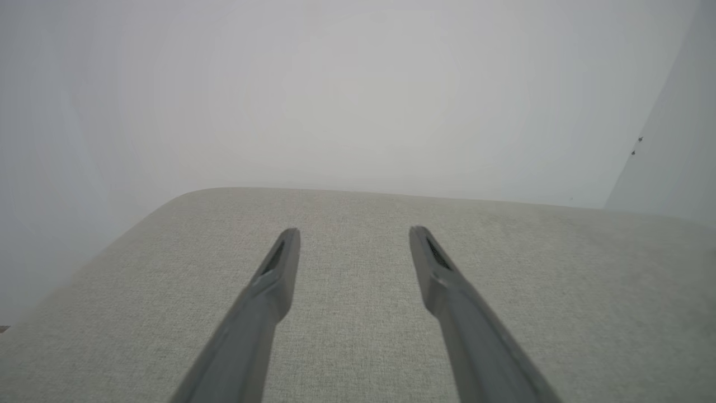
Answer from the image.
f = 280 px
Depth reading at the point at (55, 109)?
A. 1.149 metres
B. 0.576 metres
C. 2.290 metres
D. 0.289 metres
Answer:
B. 0.576 metres
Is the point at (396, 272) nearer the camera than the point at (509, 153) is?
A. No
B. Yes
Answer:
B. Yes
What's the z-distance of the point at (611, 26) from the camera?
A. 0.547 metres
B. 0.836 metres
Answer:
A. 0.547 metres
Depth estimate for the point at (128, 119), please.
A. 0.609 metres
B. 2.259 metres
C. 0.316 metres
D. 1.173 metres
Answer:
A. 0.609 metres
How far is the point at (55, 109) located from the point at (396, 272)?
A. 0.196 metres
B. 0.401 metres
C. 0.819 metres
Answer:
C. 0.819 metres
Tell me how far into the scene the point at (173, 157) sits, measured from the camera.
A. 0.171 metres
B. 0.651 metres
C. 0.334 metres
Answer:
B. 0.651 metres
